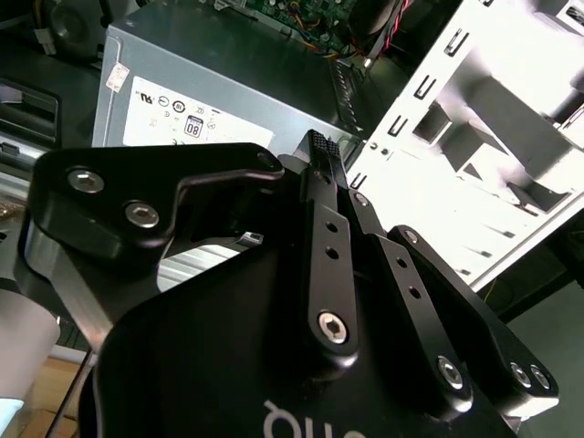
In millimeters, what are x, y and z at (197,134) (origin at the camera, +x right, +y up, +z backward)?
(-52, 47, -205)

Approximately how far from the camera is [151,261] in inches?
2.97

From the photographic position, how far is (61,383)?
3.462ft

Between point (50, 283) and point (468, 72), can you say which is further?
point (468, 72)

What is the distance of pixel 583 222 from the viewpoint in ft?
4.877

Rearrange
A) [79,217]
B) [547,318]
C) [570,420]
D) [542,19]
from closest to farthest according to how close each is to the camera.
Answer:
[79,217] → [542,19] → [570,420] → [547,318]

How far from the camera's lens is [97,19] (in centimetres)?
30.2

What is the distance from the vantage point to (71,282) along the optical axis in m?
0.074

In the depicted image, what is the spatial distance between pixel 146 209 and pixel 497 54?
35.3 centimetres

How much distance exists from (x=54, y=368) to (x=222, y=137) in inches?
44.78

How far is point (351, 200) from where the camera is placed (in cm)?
13.1

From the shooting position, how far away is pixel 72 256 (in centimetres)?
7.3

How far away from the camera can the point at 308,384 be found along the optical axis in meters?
0.065

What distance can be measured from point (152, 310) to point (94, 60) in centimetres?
33.7

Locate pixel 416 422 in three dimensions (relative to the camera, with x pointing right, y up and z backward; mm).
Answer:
(24, -40, -69)

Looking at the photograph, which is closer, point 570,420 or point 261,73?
point 261,73

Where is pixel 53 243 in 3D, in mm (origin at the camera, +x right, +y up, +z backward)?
(-49, -5, -74)

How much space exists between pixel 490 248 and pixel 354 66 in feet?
1.040

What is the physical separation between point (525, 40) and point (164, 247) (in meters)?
0.365

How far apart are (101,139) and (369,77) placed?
19.1cm

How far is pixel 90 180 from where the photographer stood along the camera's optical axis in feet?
0.250

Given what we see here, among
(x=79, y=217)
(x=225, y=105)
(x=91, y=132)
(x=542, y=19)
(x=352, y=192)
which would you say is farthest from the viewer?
(x=542, y=19)

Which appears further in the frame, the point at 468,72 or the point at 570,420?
the point at 570,420
